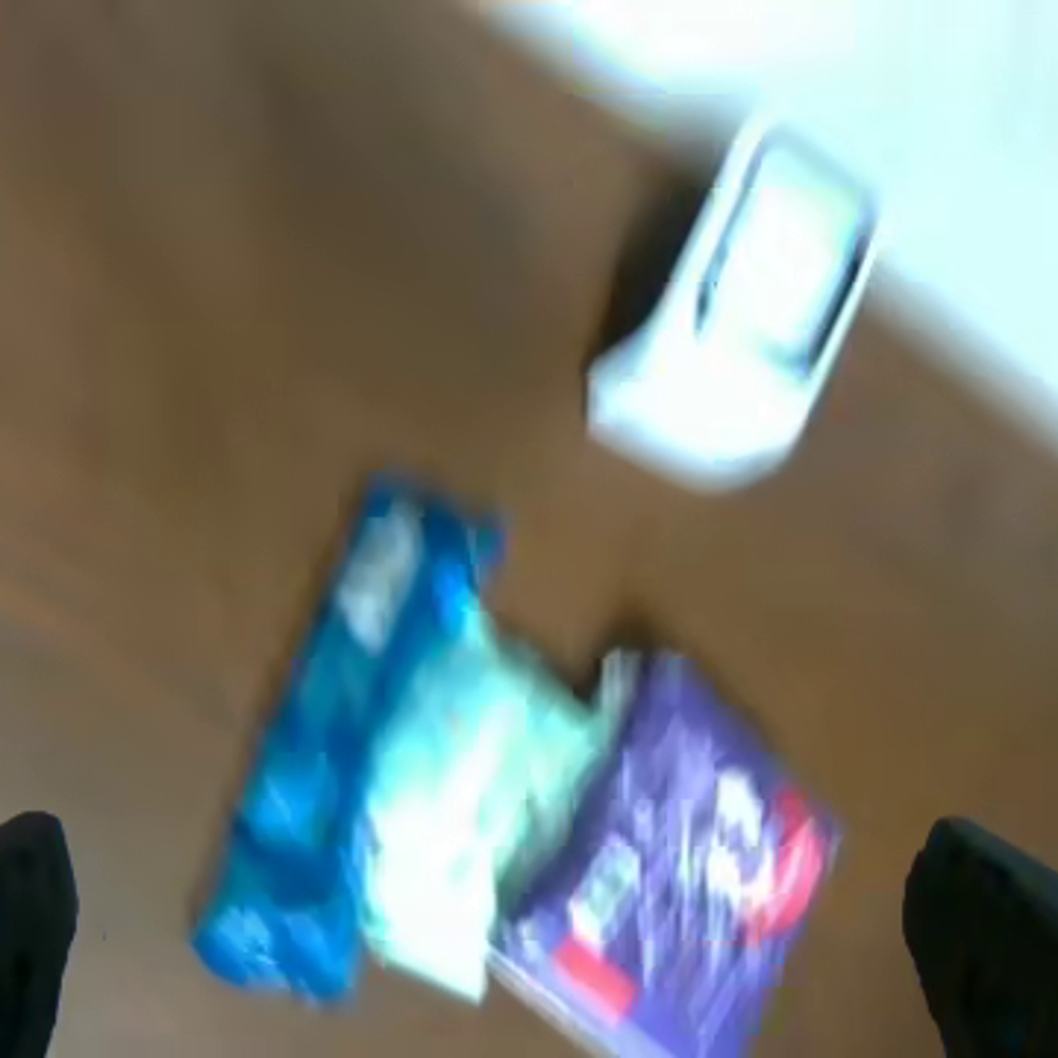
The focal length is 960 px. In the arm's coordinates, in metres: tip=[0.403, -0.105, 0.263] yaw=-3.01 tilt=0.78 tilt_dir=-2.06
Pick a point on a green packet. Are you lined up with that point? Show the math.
Green packet: at (495, 745)
Going straight down, the gripper lands at: (81, 730)
Offset right in the image ≈ 0.144 m
Offset up in the image ≈ -0.005 m
Image right, in the arm's axes = (cos(yaw), sin(yaw)) = (cos(-3.01), sin(-3.01)) = (-0.991, -0.131)
Image up, in the arm's axes = (-sin(yaw), cos(yaw)) = (0.131, -0.991)
Move = offset right * image right + offset up * image up = 0.144 * (-0.991, -0.131) + (-0.005) * (0.131, -0.991) = (-0.143, -0.014) m
Target = tip + move = (0.403, -0.105) + (-0.143, -0.014) = (0.260, -0.119) m
Length of the move = sqrt((-0.143)^2 + (-0.014)^2) = 0.144 m
Lined up (within 0.02 m)? 0.144 >= 0.02, so no
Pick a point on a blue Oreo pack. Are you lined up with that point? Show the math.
Blue Oreo pack: at (280, 927)
Going straight down, the gripper lands at: (81, 730)
Offset right in the image ≈ 0.067 m
Offset up in the image ≈ -0.067 m
Image right, in the arm's axes = (cos(yaw), sin(yaw)) = (cos(-3.01), sin(-3.01)) = (-0.991, -0.131)
Image up, in the arm's axes = (-sin(yaw), cos(yaw)) = (0.131, -0.991)
Move = offset right * image right + offset up * image up = 0.067 * (-0.991, -0.131) + (-0.067) * (0.131, -0.991) = (-0.075, 0.058) m
Target = tip + move = (0.403, -0.105) + (-0.075, 0.058) = (0.328, -0.047) m
Length of the move = sqrt((-0.075)^2 + 0.058^2) = 0.095 m
Lined up (within 0.02 m)? 0.095 >= 0.02, so no
